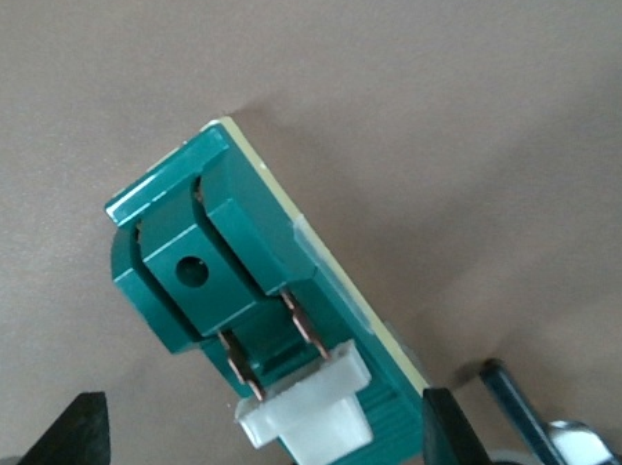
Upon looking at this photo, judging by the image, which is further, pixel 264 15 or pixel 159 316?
pixel 264 15

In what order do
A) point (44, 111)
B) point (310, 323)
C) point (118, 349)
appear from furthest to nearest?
point (118, 349)
point (44, 111)
point (310, 323)

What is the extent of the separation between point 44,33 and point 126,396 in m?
0.13

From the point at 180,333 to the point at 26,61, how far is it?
0.10 m

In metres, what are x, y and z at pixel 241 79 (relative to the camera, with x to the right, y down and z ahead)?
(-0.022, -0.048, 0.165)

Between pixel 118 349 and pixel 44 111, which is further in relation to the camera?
pixel 118 349

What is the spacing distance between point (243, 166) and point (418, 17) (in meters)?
0.07

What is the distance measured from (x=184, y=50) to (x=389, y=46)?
6.4cm

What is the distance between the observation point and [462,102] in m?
0.16

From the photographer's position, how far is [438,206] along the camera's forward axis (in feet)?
0.57

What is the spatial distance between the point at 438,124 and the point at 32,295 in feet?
0.51

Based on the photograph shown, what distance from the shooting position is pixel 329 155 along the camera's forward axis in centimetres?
17.0

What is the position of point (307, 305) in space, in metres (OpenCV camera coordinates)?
(-0.001, 0.020, 0.151)

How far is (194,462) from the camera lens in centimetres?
20.7

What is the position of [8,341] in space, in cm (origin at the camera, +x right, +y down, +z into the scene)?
(-11.3, 4.1, 19.9)

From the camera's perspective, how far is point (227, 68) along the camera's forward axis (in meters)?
0.17

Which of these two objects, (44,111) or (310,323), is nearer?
(310,323)

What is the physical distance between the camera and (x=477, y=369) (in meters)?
0.19

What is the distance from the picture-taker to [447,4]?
0.509 feet

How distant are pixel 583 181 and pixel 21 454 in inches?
9.08

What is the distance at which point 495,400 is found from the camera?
18.3cm

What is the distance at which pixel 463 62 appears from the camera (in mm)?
160

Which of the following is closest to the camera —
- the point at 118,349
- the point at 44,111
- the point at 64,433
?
the point at 64,433
